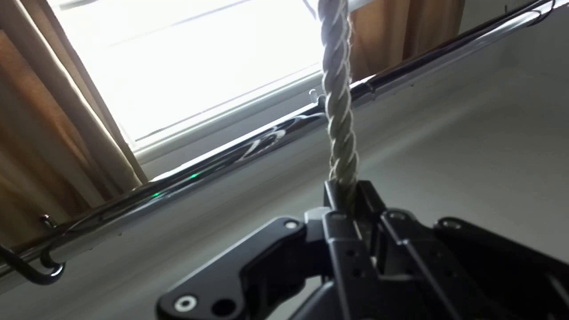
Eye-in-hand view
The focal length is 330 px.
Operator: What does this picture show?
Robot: It shows a black gripper at the end of a twisted white rope, with a shiny rail, brown curtains and a bright window behind it.
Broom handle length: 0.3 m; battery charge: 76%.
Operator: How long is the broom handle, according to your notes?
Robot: The broom handle is 0.3 m long.
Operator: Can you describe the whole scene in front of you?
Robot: My black gripper reaches up from the bottom of the view, with its tips at a thick, twisted white rope that hangs from above. Behind it, a shiny metal rail runs diagonally across a pale surface. Brown curtains frame a very bright window at the top.
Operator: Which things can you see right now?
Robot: I can see a twisted white rope, my black gripper, a shiny metal rail, brown curtains, a bright window and a pale wall.
Operator: Camera-to-rail at (266,142) range?
Robot: About 27 cm.
Operator: Estimate the real-world distance between the rail at (266,142) and the curtain at (40,124).
Robot: About 82 cm.
